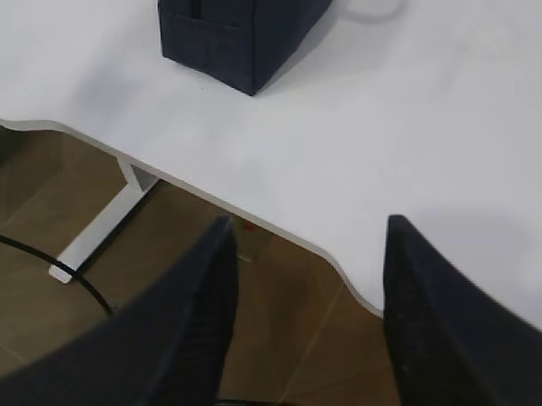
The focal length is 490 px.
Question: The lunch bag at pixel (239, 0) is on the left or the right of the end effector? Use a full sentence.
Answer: To line up with the lunch bag at pixel (239, 0), the gripper must shift left.

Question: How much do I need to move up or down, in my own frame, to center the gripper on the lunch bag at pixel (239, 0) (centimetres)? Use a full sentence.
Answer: In the gripper frame, the vertical correction needed to align with the lunch bag at pixel (239, 0) is 0.7 centimetres up.

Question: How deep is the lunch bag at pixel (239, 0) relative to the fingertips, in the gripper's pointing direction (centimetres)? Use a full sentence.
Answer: Depth-wise, along the approach, the lunch bag at pixel (239, 0) lies in front of the fingers by 37.8 centimetres.

